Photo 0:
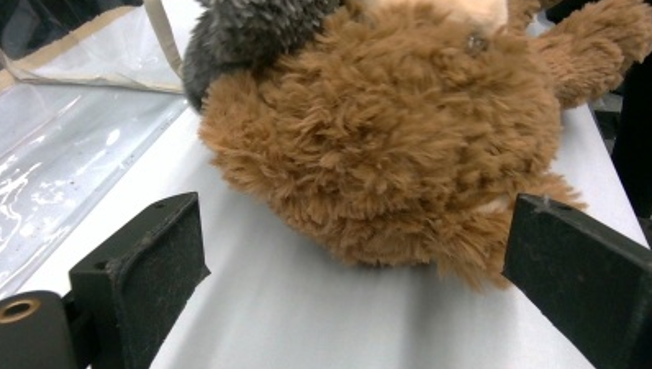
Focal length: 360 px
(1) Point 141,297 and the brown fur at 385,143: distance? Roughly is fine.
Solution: 3 inches
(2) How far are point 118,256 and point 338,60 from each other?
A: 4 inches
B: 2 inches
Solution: A
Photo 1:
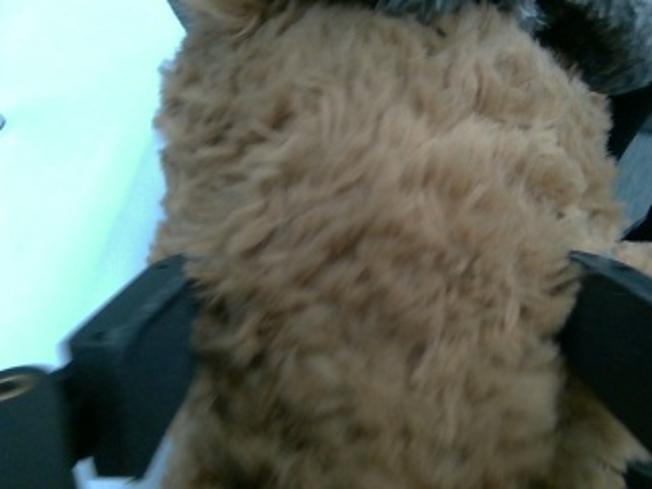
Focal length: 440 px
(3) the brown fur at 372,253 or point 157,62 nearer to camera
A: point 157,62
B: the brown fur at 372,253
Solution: B
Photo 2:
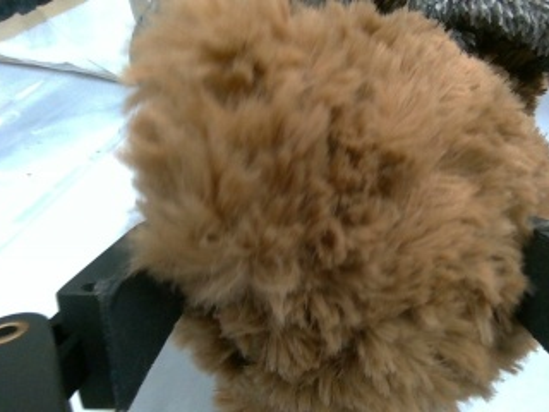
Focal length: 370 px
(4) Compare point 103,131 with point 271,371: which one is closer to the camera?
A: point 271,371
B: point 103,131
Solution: A
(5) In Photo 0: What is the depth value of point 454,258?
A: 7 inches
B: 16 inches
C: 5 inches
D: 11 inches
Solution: C
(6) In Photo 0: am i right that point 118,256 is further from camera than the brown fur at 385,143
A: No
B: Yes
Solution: A
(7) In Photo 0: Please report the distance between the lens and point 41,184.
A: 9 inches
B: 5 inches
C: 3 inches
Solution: A
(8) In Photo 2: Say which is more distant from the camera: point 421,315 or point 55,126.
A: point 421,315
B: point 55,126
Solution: B
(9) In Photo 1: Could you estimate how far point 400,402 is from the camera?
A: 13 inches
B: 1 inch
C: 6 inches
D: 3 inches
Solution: D
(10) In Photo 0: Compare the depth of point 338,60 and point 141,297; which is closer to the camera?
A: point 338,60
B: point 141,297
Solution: B
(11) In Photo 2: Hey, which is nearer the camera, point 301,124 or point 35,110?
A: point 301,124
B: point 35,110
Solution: A
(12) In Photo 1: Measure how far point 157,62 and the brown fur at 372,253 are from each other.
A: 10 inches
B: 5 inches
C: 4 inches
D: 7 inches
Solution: A
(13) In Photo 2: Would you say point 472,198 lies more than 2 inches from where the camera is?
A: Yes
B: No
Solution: A
